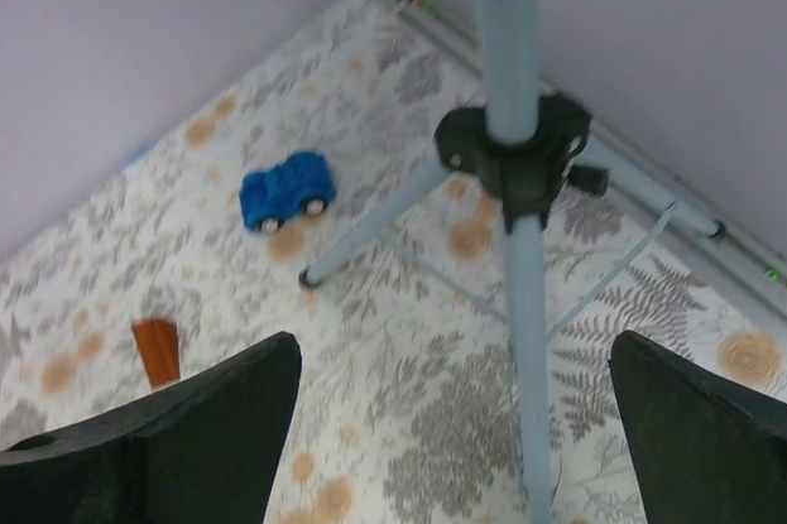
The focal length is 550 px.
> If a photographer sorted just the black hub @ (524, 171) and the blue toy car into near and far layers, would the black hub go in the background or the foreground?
The foreground
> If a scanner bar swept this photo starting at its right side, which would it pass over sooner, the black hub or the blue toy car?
The black hub
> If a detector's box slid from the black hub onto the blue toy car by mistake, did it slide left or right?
Left
